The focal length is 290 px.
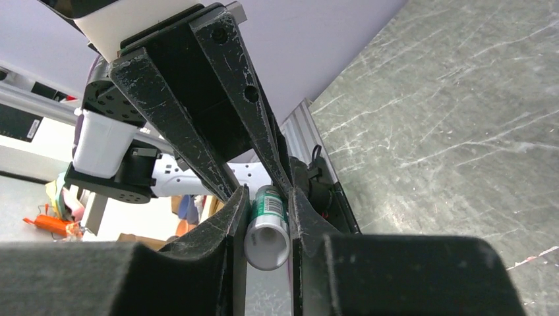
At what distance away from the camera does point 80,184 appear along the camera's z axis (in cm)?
42.8

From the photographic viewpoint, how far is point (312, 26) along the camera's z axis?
0.623 m

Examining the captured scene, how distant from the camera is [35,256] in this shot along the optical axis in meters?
0.033

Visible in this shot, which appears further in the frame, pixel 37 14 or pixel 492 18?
pixel 37 14

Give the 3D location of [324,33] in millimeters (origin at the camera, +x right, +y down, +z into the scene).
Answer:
(90, -276, 639)

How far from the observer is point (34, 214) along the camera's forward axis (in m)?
2.625

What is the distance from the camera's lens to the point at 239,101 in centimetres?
15.4

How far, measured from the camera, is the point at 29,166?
2.742 metres

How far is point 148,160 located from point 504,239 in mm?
517

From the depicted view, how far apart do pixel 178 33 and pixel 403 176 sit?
0.425m

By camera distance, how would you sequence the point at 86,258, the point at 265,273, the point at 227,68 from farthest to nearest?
the point at 265,273 > the point at 227,68 > the point at 86,258

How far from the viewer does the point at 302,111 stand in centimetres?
75.4

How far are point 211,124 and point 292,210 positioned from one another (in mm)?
97

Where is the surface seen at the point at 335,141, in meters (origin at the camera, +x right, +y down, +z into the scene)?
(0.110, -0.032, 0.627)

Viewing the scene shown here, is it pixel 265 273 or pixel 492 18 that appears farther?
pixel 265 273

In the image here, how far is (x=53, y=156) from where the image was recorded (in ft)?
8.879

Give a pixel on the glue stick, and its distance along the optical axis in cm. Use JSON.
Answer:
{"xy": [266, 239], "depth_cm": 12.0}

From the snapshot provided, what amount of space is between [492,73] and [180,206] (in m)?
2.633
